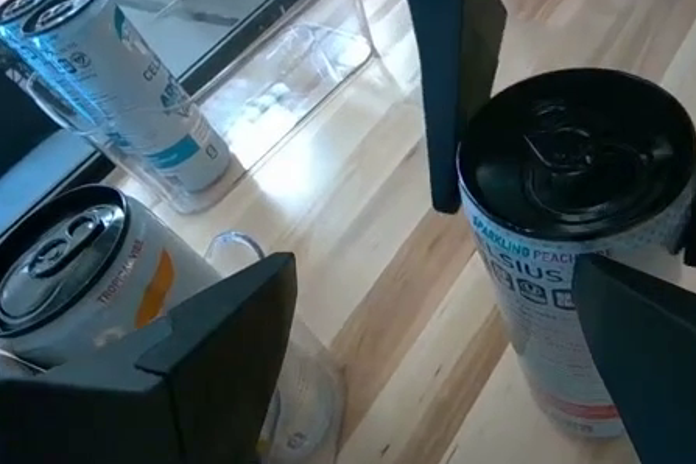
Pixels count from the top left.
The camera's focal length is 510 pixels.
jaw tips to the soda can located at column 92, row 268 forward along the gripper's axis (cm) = 3.0
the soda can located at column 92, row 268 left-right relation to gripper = left
